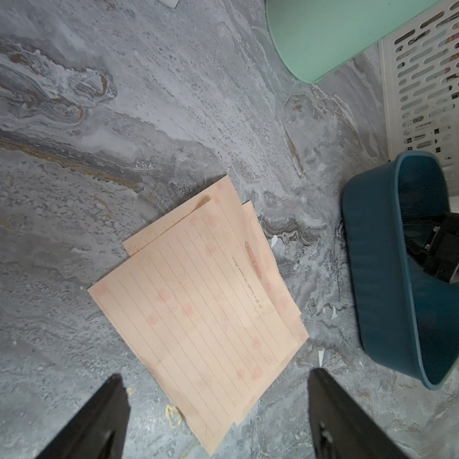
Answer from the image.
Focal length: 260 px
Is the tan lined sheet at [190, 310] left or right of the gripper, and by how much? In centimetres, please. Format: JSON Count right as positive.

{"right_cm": -2.1}

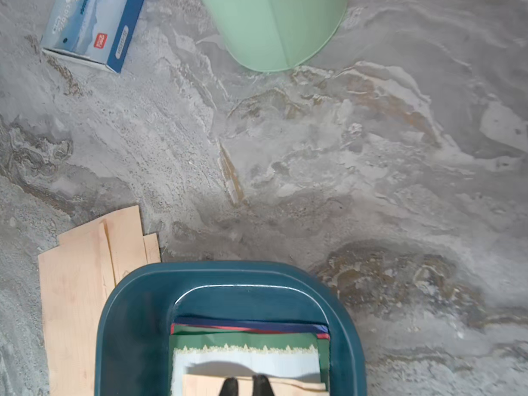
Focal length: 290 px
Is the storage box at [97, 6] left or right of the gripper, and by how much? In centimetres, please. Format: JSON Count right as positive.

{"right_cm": -15.2}

